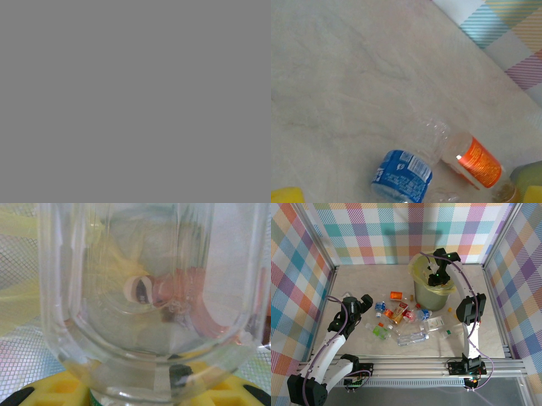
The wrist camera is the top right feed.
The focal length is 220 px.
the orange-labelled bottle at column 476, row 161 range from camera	312 mm
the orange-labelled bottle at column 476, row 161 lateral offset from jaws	right: 92 mm
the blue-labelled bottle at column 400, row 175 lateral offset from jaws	left: 13 mm
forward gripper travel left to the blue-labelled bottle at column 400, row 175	117 mm
